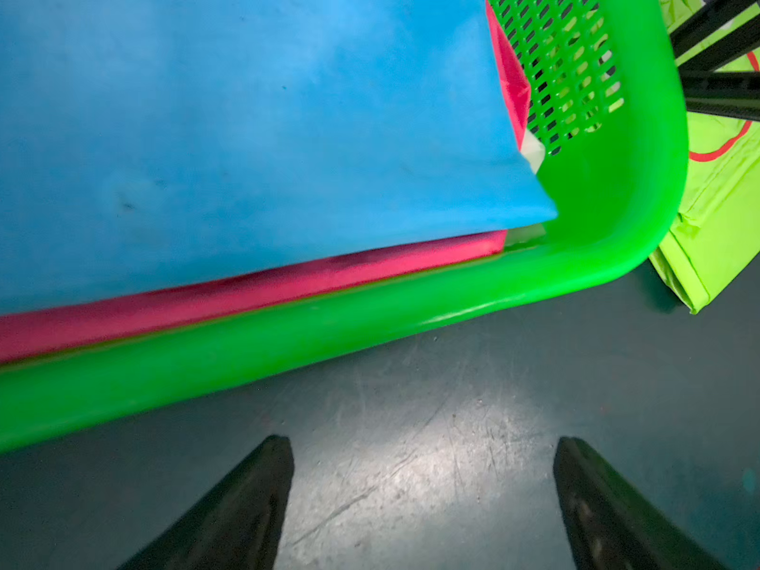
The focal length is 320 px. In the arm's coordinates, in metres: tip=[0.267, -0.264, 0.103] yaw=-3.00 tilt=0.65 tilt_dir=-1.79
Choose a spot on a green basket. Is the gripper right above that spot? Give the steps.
Green basket: at (608, 109)
Going straight down, the gripper lands at: (384, 396)
Offset right in the image ≈ 0.084 m
Offset up in the image ≈ 0.125 m
Image right, in the arm's axes = (cos(yaw), sin(yaw)) = (cos(-3.00), sin(-3.00)) = (-0.990, -0.141)
Image up, in the arm's axes = (-sin(yaw), cos(yaw)) = (0.141, -0.990)
Move = offset right × image right + offset up × image up = 0.084 × (-0.990, -0.141) + 0.125 × (0.141, -0.990) = (-0.066, -0.136) m
Goal = tip + move = (0.267, -0.264) + (-0.066, -0.136) = (0.201, -0.400) m
Length of the move = √((-0.066)² + (-0.136)²) = 0.151 m
Lined up (within 0.02 m)? 0.151 ≥ 0.02, so no
